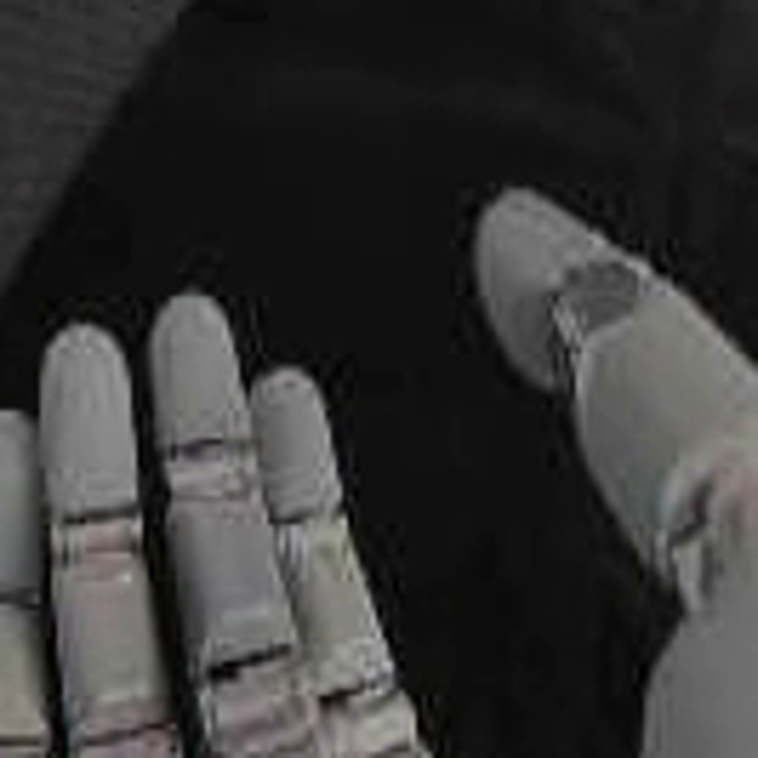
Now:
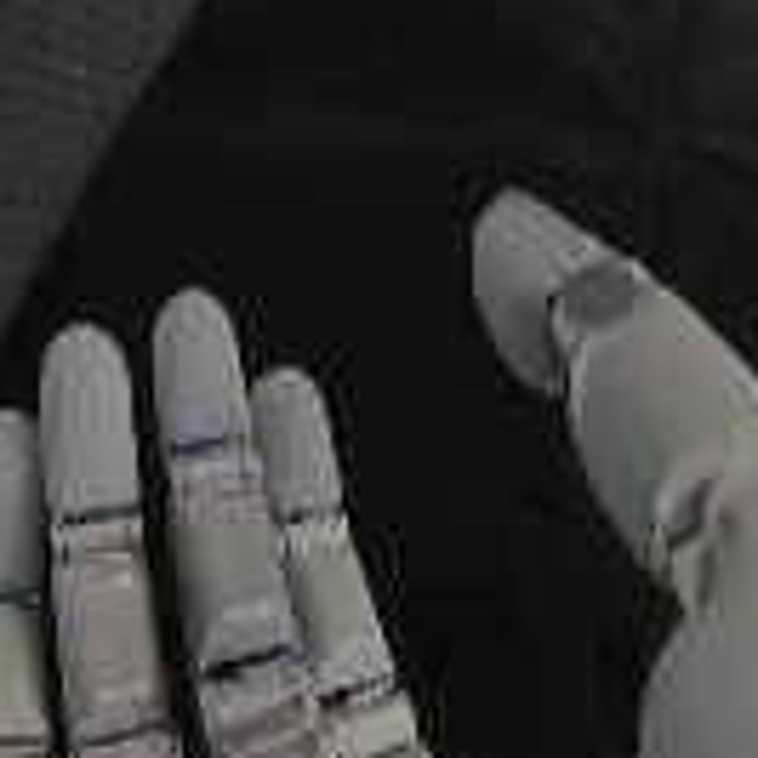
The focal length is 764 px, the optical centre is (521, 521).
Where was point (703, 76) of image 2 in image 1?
[718, 70]
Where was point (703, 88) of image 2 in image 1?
[718, 81]
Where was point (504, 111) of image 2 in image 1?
[519, 91]
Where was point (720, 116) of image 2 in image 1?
[734, 110]
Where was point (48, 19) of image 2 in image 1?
out of view
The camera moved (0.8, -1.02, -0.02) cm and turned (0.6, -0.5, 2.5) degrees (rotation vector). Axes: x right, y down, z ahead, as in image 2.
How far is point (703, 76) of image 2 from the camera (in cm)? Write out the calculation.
Match in image 1: (718, 70)
Lens distortion: too large to triangulate
Depth by eye ~ 101.4 cm
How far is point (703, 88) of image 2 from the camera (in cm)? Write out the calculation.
Match in image 1: (718, 81)
Lens distortion: too large to triangulate
Depth by eye ~ 100.6 cm
